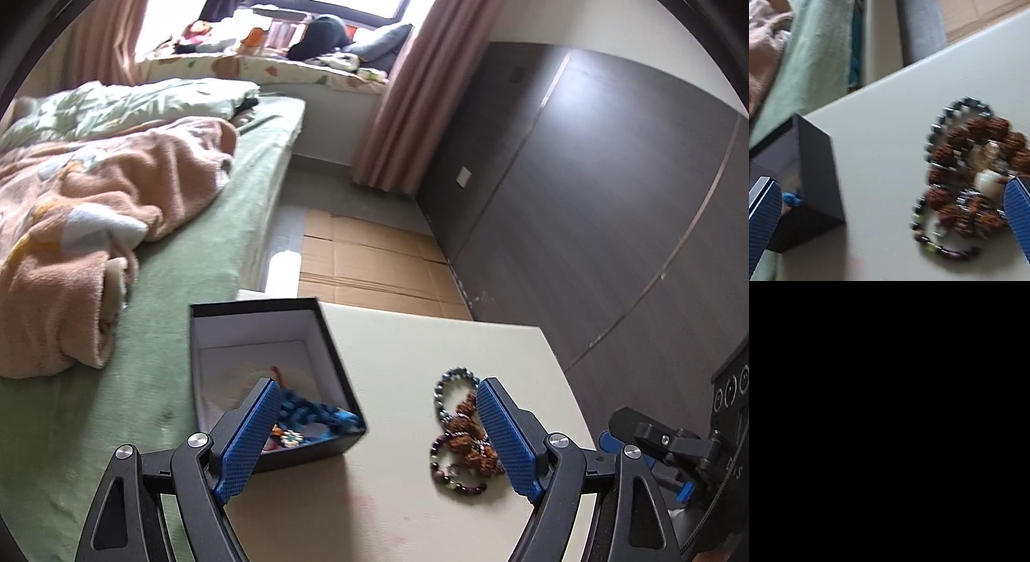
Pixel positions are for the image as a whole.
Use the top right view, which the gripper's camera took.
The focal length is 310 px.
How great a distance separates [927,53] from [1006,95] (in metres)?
0.78

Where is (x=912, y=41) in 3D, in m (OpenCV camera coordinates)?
(0.083, -0.347, 1.059)

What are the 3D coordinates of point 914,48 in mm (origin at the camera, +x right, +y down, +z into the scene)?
(85, -316, 1039)

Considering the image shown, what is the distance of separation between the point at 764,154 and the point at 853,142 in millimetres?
114

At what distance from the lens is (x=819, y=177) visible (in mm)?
294

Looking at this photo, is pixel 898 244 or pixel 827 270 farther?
pixel 827 270

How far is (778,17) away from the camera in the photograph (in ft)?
1.96

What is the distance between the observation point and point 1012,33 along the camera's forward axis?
0.27m

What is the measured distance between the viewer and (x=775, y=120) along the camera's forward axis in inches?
18.18

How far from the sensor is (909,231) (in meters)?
0.25

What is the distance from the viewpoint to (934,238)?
235 mm

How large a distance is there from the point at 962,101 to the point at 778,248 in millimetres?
244

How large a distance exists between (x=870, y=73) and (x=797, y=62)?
200 millimetres

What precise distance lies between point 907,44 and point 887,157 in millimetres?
846

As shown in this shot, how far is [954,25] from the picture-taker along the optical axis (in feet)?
3.17

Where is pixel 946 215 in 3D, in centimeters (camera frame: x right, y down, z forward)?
(4.1, 5.5, 21.9)

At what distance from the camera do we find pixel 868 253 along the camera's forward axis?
264 millimetres

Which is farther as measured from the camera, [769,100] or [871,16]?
[871,16]

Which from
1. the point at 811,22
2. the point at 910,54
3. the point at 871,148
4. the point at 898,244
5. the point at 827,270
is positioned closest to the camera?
the point at 898,244

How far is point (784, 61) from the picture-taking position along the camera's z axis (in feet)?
1.78

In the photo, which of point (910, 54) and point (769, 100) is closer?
point (769, 100)

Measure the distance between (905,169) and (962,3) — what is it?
903mm

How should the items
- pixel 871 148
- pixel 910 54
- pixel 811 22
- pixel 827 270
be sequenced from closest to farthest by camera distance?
1. pixel 827 270
2. pixel 871 148
3. pixel 811 22
4. pixel 910 54
